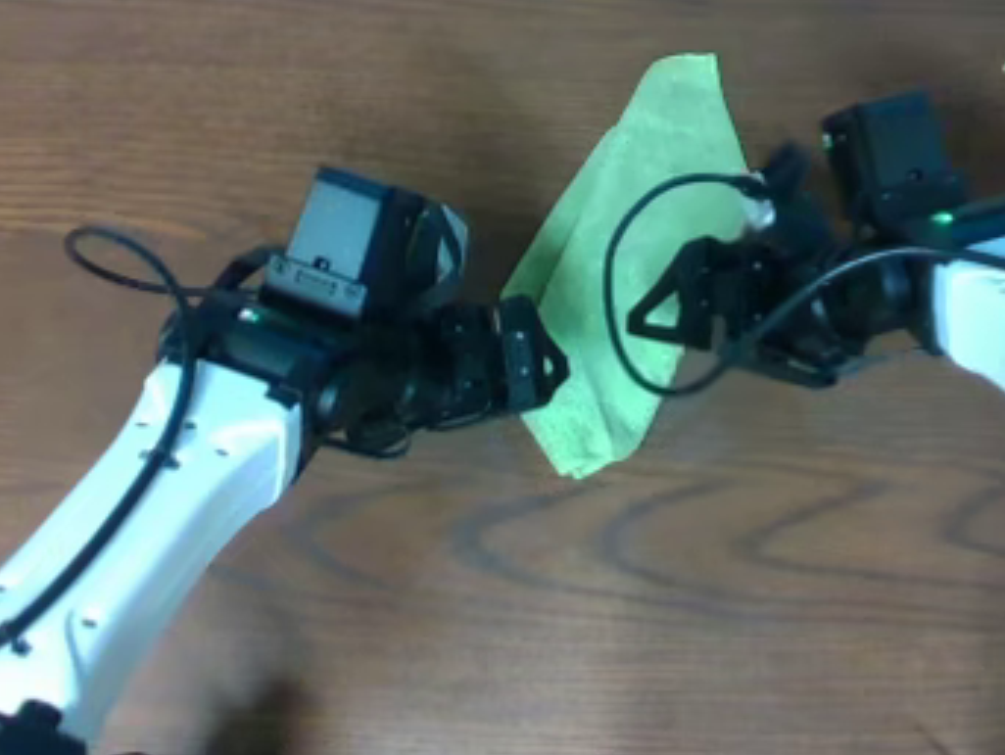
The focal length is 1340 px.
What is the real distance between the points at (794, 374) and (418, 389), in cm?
24.0
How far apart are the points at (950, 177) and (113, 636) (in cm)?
47.2
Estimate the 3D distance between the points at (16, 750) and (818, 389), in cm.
54.7
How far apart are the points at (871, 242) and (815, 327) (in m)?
0.06
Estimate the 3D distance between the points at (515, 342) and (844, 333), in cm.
18.7
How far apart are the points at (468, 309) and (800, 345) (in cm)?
19.7
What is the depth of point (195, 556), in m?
0.52
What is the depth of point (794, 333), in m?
0.78
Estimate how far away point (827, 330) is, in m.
0.77
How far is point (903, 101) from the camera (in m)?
0.71
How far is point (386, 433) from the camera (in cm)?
75.9
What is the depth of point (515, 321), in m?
0.76
